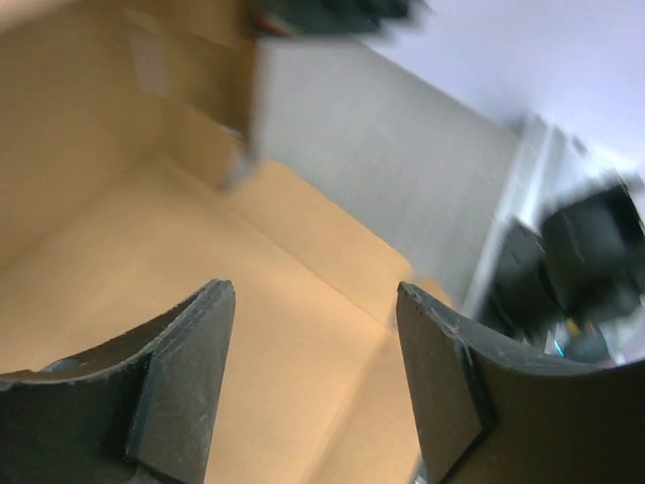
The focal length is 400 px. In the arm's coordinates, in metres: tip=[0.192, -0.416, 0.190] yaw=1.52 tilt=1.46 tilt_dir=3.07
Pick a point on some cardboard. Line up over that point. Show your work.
Cardboard: at (119, 138)
Spot straight below the gripper: (259, 393)
Offset right in the picture ~ -0.123 m
Offset up in the picture ~ 0.153 m
Picture right, in the arm's axes = (cos(yaw), sin(yaw)) = (cos(1.52), sin(1.52)) = (0.051, 0.999)
Picture up, in the arm's axes = (-sin(yaw), cos(yaw)) = (-0.999, 0.051)
Move = offset right * picture right + offset up * picture up = -0.123 * (0.051, 0.999) + 0.153 * (-0.999, 0.051) = (-0.159, -0.115) m
New position = tip + move = (0.192, -0.416) + (-0.159, -0.115) = (0.033, -0.531) m
Distance to move = sqrt((-0.159)**2 + (-0.115)**2) = 0.196 m
Already lined up (within 0.02 m)? 0.196 >= 0.02, so no
